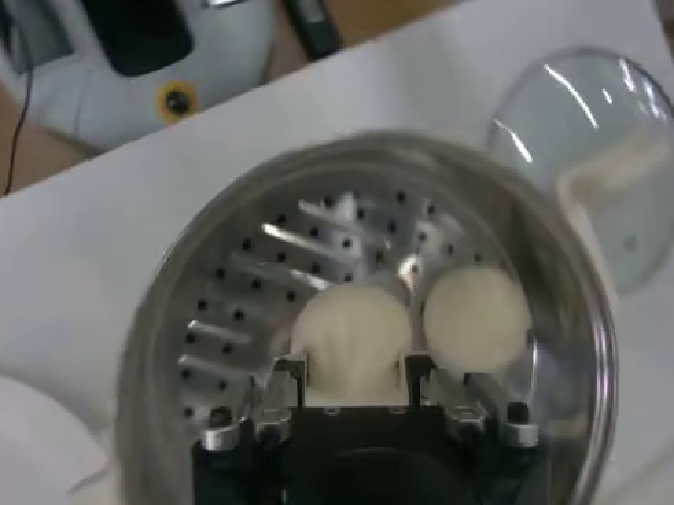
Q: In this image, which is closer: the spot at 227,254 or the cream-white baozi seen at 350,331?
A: The cream-white baozi seen at 350,331
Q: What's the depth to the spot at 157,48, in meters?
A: 0.868 m
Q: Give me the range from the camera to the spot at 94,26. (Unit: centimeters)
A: 84.5 cm
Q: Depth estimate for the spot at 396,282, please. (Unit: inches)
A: 13.0 in
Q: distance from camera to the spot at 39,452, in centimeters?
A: 38.4 cm
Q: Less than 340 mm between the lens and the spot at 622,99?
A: No
